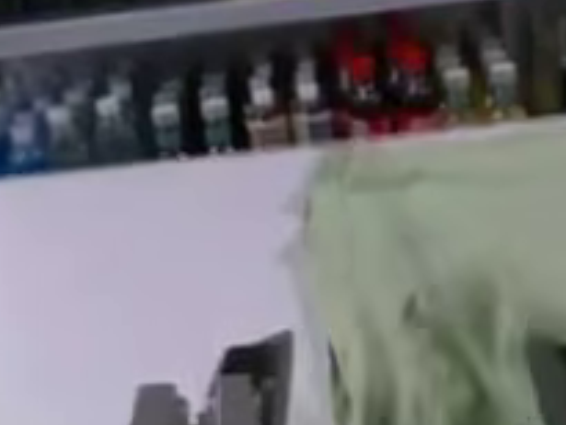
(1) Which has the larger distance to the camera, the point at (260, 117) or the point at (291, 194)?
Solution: The point at (260, 117)
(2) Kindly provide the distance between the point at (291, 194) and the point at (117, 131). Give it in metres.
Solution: 0.92m
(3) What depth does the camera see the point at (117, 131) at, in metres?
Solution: 1.35m
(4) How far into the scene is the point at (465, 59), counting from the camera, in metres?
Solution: 1.44m
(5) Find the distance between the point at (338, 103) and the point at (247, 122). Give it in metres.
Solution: 0.14m
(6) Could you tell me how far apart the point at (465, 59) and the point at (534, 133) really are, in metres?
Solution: 0.98m
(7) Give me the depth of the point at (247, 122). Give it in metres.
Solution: 1.36m
